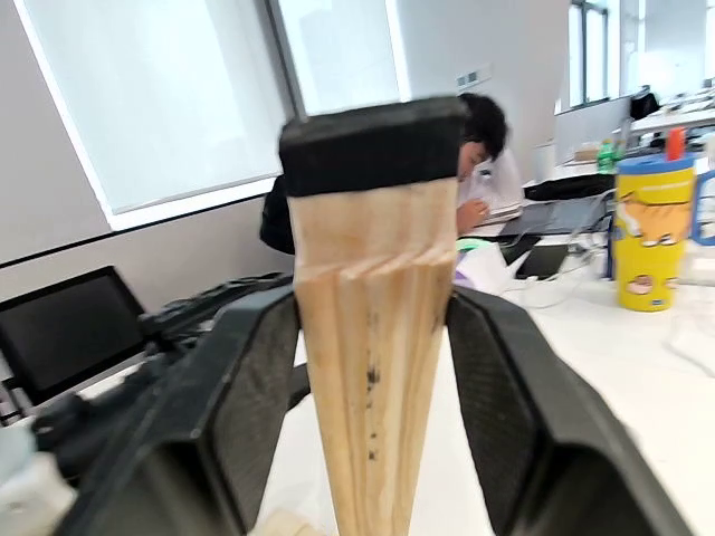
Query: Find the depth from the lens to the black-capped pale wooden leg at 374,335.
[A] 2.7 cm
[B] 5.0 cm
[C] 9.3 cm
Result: C
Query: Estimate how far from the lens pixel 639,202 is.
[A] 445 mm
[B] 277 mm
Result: A
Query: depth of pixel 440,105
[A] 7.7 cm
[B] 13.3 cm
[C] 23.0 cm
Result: A
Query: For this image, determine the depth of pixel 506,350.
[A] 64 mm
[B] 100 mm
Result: A
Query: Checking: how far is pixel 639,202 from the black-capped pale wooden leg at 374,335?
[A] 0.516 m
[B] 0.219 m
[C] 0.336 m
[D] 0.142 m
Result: A
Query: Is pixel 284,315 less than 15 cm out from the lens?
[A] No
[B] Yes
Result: B
